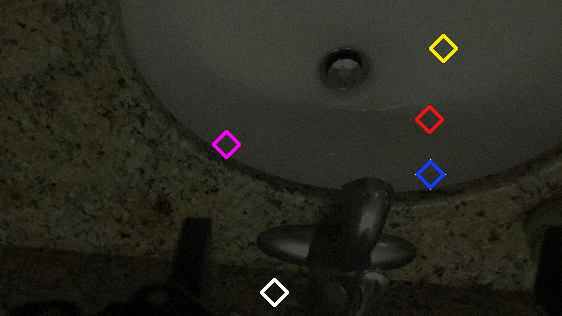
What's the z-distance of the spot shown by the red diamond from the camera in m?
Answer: 0.549
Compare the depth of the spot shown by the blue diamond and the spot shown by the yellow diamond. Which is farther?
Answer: spot shown by the blue diamond
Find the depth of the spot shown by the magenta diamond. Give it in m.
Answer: 0.566
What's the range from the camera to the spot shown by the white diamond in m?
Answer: 0.637
